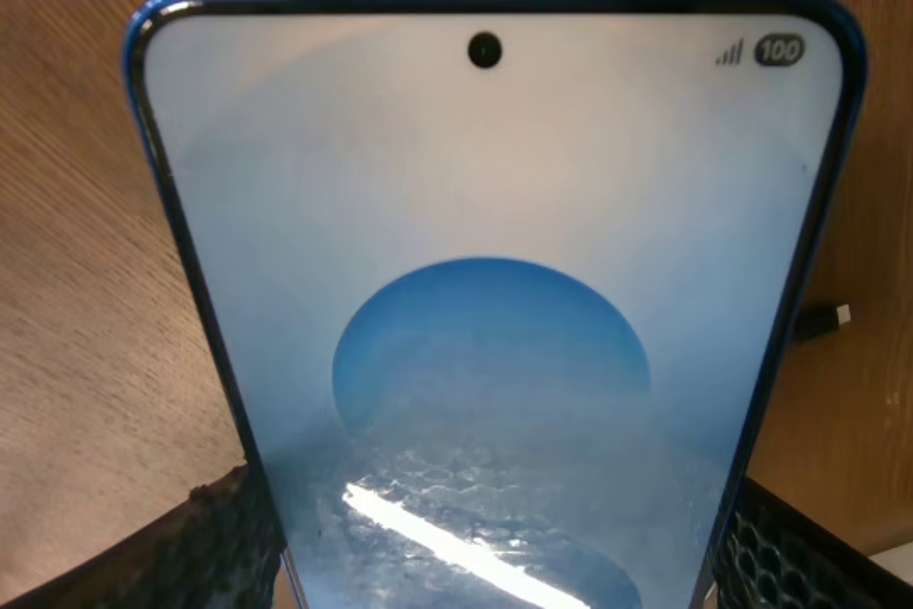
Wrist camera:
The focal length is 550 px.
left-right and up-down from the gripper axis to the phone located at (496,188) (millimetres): left 0, up 57
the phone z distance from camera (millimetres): 61
